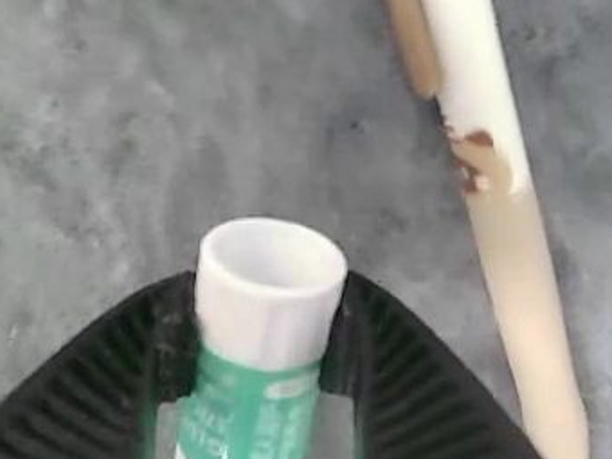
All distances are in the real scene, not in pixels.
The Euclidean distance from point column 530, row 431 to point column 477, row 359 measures 1.7 cm.
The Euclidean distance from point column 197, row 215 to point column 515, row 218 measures 5.3 cm.
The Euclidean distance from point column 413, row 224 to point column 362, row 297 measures 1.8 cm.
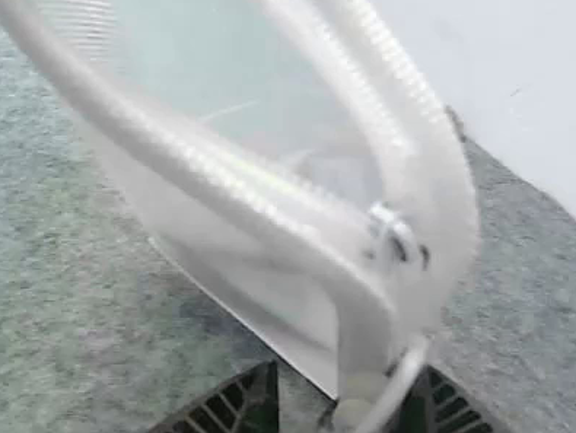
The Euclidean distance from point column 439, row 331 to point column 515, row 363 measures 4.0 cm.
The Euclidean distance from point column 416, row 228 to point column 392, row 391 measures 3.2 cm.
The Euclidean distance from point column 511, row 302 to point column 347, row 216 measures 27.1 cm.
